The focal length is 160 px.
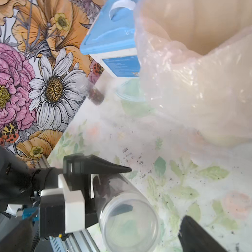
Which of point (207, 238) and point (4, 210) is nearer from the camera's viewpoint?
point (207, 238)

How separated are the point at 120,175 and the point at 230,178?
0.239 m

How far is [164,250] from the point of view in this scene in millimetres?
345

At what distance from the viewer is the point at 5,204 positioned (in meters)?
0.202

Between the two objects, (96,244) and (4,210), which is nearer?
(4,210)

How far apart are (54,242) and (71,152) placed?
0.958 ft

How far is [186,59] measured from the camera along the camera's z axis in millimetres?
183

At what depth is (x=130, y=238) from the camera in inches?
5.74

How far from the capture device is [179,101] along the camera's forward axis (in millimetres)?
209

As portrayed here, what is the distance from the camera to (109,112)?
620 mm

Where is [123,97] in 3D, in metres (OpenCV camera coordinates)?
(-0.013, -0.097, 0.615)

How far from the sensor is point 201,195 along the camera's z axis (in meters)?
0.359

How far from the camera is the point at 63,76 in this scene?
27.15 inches

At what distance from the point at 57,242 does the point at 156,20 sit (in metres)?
0.608

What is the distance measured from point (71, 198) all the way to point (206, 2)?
36.8 cm

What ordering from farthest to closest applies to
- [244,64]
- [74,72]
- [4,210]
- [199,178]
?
[74,72], [199,178], [4,210], [244,64]

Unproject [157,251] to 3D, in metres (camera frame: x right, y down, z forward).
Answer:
(0.065, 0.249, 0.348)
